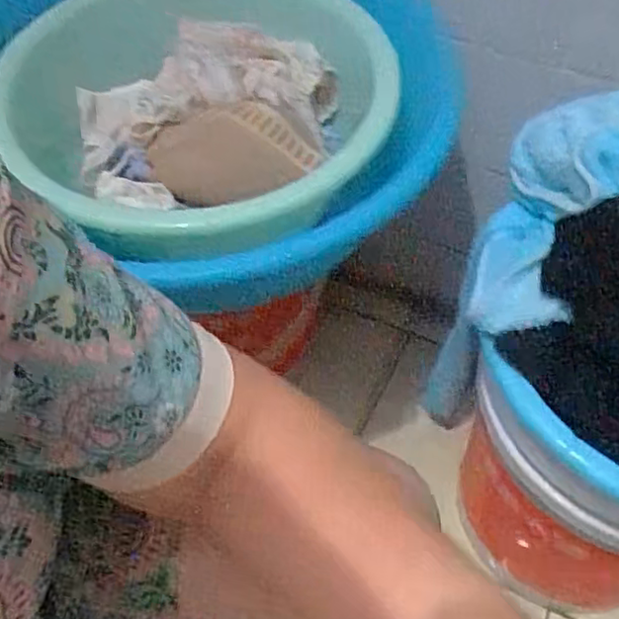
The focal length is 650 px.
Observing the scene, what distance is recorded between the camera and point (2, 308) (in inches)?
9.19

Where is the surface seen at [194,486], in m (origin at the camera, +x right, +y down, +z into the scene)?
(-0.059, 0.090, 0.331)

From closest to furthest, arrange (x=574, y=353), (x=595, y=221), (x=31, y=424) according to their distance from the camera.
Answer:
(x=31, y=424) → (x=595, y=221) → (x=574, y=353)

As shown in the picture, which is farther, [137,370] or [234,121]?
[234,121]

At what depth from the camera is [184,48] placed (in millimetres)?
672

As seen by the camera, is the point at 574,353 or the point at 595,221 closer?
the point at 595,221

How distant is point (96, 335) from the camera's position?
0.866 feet

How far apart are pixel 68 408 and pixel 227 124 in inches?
14.92

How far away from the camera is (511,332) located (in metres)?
0.492

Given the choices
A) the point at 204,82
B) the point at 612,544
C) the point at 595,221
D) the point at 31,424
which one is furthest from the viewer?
the point at 204,82

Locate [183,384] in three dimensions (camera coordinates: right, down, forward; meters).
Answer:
(-0.056, 0.033, 0.289)

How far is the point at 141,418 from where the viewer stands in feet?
0.912

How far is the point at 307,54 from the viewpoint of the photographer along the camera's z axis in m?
0.666

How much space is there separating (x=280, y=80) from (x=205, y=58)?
8.1 cm

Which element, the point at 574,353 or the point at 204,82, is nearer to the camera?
the point at 574,353

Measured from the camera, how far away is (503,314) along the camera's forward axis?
1.608 ft

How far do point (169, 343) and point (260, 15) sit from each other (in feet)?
1.707

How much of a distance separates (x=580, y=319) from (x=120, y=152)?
0.439 meters

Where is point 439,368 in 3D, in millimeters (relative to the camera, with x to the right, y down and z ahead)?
(165, 75, 830)

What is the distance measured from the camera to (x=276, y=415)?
12.75 inches

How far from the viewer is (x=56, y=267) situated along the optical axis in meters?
0.255

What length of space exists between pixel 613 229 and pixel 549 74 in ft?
1.084

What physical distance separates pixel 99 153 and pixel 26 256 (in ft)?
1.374
